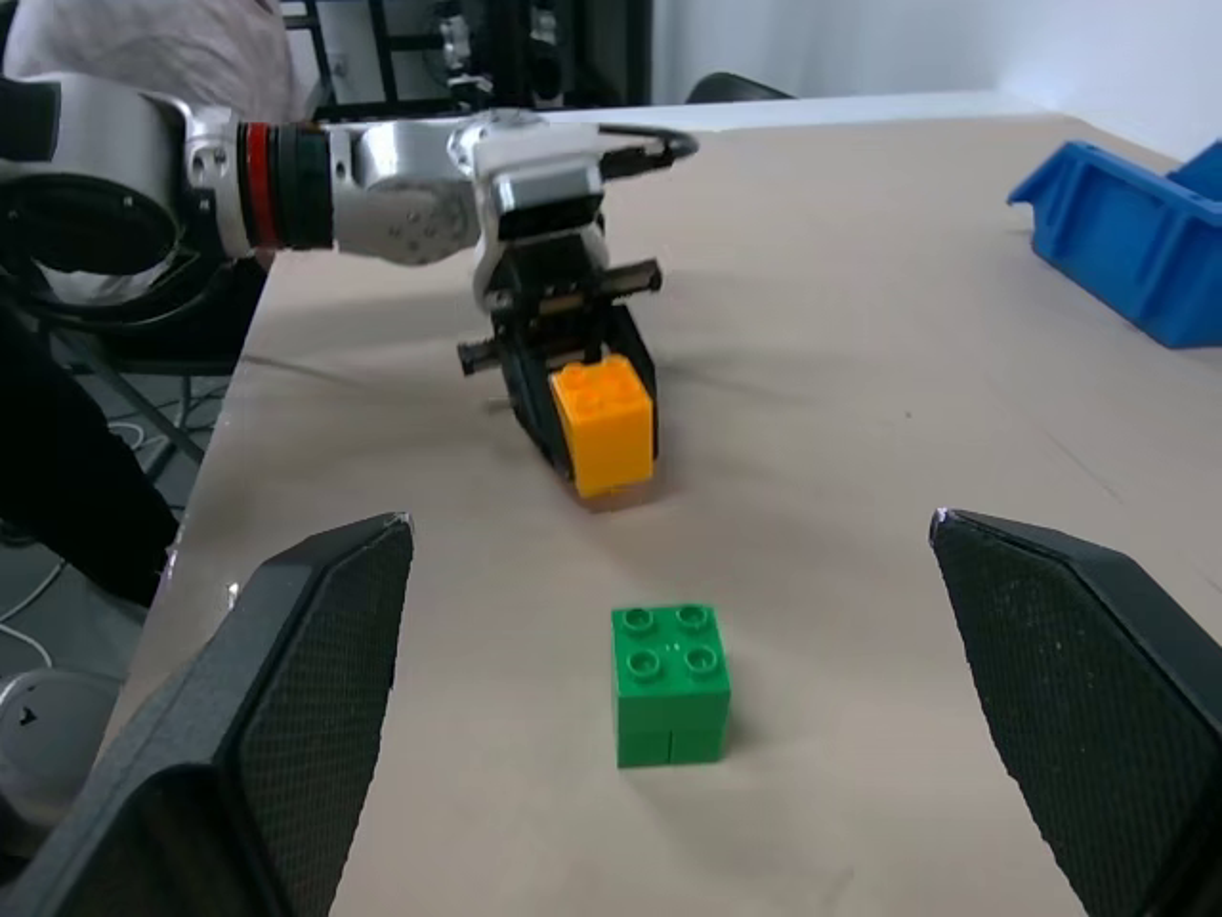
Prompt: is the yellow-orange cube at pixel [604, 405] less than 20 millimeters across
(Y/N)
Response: N

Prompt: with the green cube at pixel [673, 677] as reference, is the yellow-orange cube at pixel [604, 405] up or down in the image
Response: up

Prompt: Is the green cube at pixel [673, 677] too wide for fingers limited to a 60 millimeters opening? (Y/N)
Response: N

